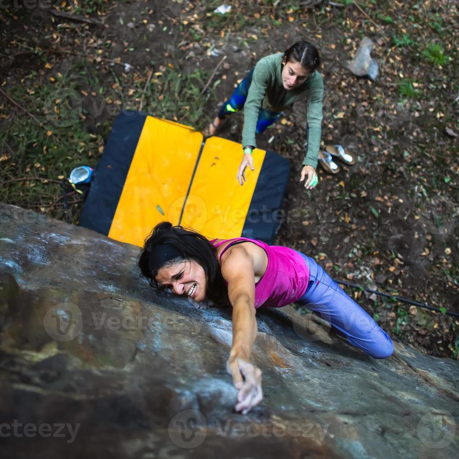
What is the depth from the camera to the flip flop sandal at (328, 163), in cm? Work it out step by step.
Edge pixels: (319, 150), (334, 173)
Actual size across the line of sight ≈ 30.2 cm
Size in pixels = √((334 − 319)² + (173 − 150)²) = 27 px
Focal length ≈ 400 px
Depth = focal length × actual size / size in pixels = 400 × 30.2 / 27 = 447.4 cm
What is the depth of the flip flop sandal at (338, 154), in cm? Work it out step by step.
Edge pixels: (325, 146), (354, 163)
Actual size across the line of sight ≈ 36.9 cm
Size in pixels = √((354 − 325)² + (163 − 146)²) = 34 px
Depth = focal length × actual size / size in pixels = 400 × 36.9 / 34 = 434.1 cm
